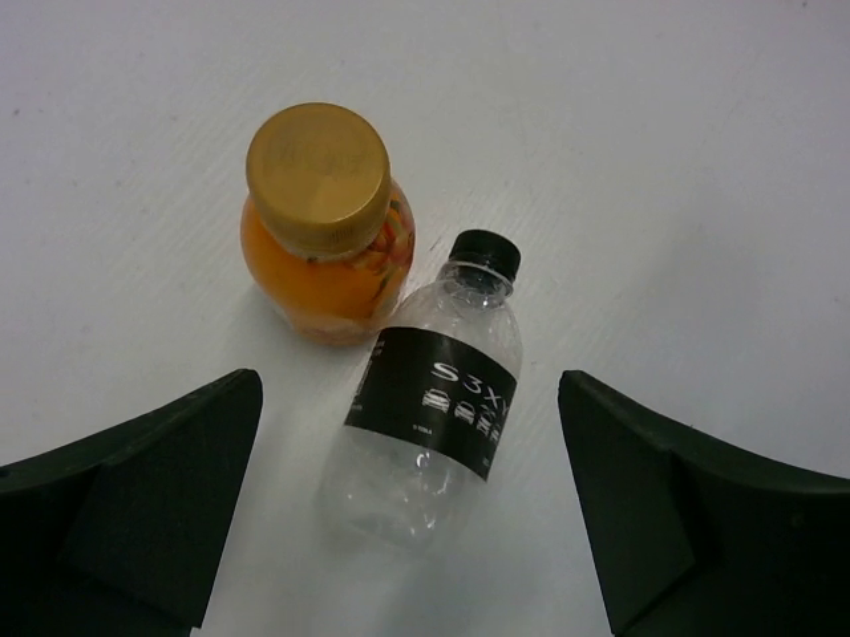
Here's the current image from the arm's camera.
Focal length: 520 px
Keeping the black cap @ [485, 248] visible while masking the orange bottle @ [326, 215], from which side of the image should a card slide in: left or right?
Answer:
Left.
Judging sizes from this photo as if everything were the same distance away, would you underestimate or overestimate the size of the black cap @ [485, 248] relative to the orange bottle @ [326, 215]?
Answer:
Underestimate.
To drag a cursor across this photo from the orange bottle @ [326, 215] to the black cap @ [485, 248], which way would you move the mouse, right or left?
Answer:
Right.
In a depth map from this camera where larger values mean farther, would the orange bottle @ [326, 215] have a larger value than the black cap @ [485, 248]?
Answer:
No.
